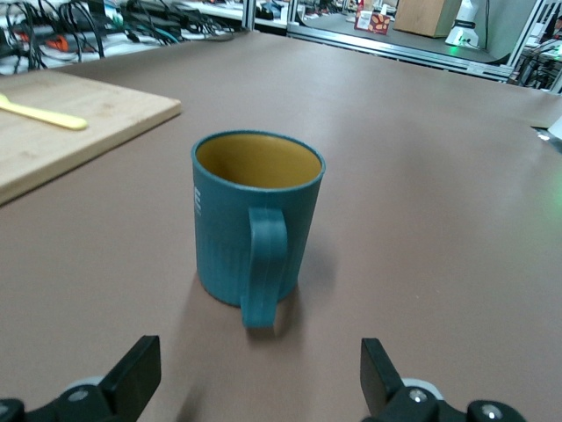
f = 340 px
| the cup at [255, 221] depth (from camera) | 0.17 m |
| camera-to-point [348, 409] distance | 0.18 m |
| camera proximity point [100, 368] vs point [412, 242] | point [100, 368] |
| distance from camera to point [230, 96] | 0.62 m |
| direct distance point [412, 242]–the cup at [255, 221] | 0.20 m |
| point [241, 54] → point [95, 243] length | 0.85 m |
